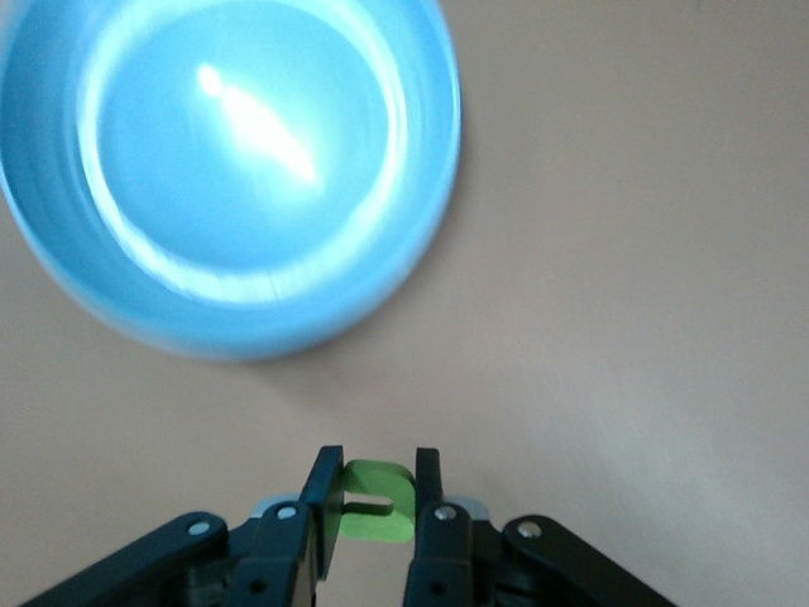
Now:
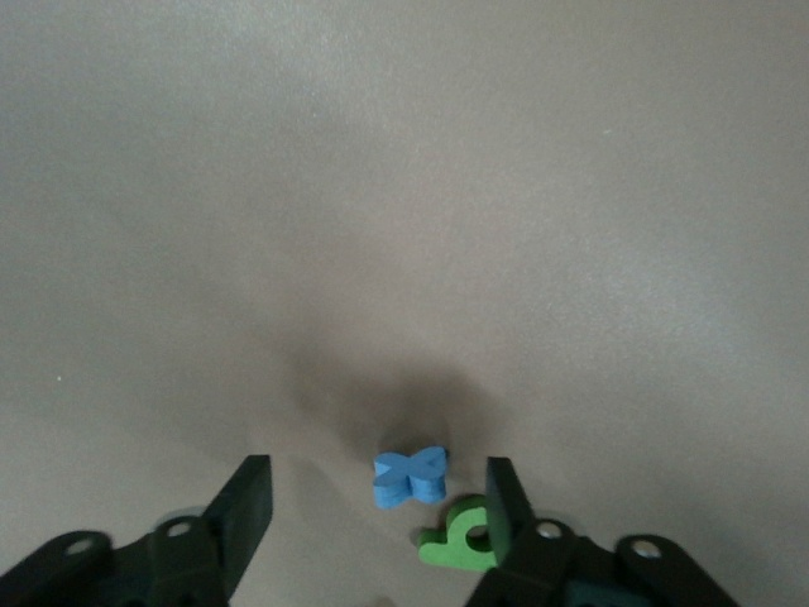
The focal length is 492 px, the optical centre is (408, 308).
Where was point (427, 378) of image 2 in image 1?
out of view
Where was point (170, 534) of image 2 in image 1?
on the gripper
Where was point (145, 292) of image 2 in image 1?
out of view
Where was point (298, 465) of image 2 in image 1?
out of view
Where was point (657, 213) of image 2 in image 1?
out of view
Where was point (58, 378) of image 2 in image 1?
out of view
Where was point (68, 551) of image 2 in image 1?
on the gripper
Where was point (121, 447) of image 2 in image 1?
out of view
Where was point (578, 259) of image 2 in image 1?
out of view
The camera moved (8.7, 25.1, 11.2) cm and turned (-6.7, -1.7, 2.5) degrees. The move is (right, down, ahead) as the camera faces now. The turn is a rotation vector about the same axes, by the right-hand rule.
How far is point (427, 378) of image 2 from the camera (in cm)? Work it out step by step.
Same point in image 1: out of view, so can't triangulate
Estimated depth ≈ 16.3 cm
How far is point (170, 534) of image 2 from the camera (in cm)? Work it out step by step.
Same point in image 1: it moves with the camera, so can't triangulate
Estimated depth ≈ 10.9 cm
